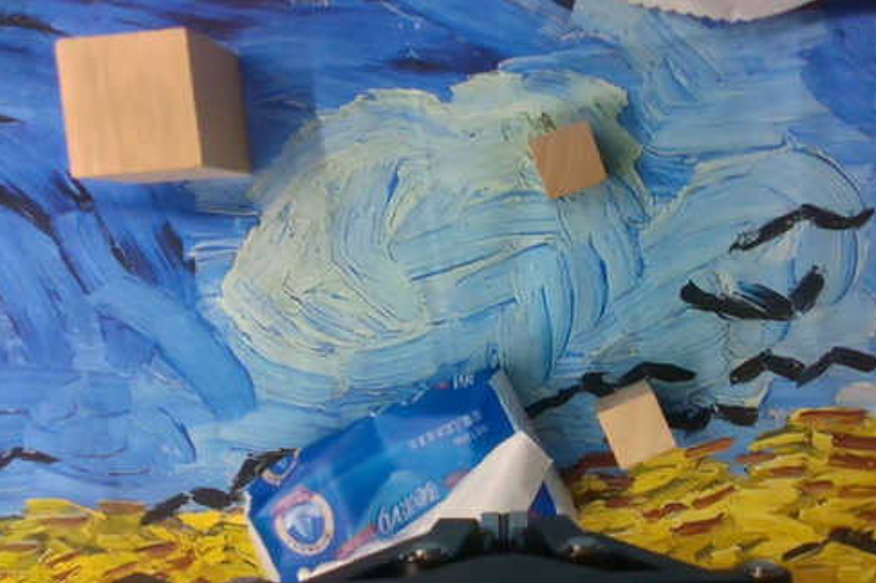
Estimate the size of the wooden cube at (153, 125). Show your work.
True size ≈ 6.4 cm
Edges: (145, 31), (159, 180)
Size in pixels = √((159 − 145)² + (180 − 31)²) = 150 px
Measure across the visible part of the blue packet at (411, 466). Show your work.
True size ≈ 14.3 cm
Edges: (253, 536), (526, 417)
Size in pixels = √((526 − 253)² + (536 − 417)²) = 298 px
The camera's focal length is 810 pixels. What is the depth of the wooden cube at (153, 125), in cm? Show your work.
Depth = focal length × true size ÷ size in pixels = 810 × 6.4 ÷ 150 = 34.6 cm
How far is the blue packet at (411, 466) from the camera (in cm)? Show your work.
Depth = focal length × true size ÷ size in pixels = 810 × 14.3 ÷ 298 = 38.9 cm
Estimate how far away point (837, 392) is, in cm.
41.9
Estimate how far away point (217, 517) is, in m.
0.432
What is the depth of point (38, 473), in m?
0.432
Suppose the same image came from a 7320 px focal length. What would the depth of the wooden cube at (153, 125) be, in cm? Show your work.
Depth = focal length × true size ÷ size in pixels = 7320 × 6.4 ÷ 150 = 312.3 cm
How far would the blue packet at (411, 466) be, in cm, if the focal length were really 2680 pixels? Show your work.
Depth = focal length × true size ÷ size in pixels = 2680 × 14.3 ÷ 298 = 128.6 cm
